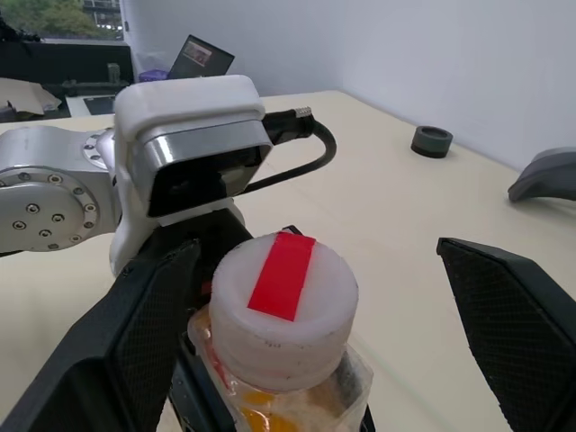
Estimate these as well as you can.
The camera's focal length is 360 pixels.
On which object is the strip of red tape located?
On the white cap.
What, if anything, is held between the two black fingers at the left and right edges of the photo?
Nothing is held between those two black fingers, which are open.
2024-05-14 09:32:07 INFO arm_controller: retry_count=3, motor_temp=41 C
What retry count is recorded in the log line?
The recorded retry count is 3.
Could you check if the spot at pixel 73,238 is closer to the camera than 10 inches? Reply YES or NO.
YES
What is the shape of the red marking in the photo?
The red marking is a rectangular strip.
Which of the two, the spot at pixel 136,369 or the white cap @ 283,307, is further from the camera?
white cap @ 283,307
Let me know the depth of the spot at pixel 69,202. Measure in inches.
7.0
